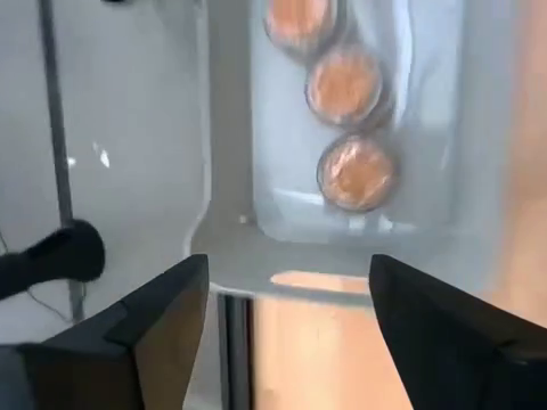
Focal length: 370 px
Query: What depth would a depth sensor at the camera report for the point at column 271, row 292? (Unit: inches)
Result: 7 inches
Query: Estimate how far the point at column 543, row 42 lies from the point at column 271, row 292 in the physical scene. (Unit: inches)
Result: 7 inches
Query: distance the point at column 287, row 63 and the point at column 41, row 226
(Unit: inches)
Result: 64 inches
Query: Say the depth of the point at column 287, row 63. (Unit: inches)
Result: 9 inches
Query: Between the point at column 353, row 311 and the point at column 340, row 156, which is further from where the shot was taken?
Result: The point at column 353, row 311
Query: What's the distance to the point at column 440, row 311 from the camera position? (Unit: inches)
Result: 3 inches
Query: Does the point at column 543, row 42 sit beyond the 10 inches mark from the camera?
Result: No
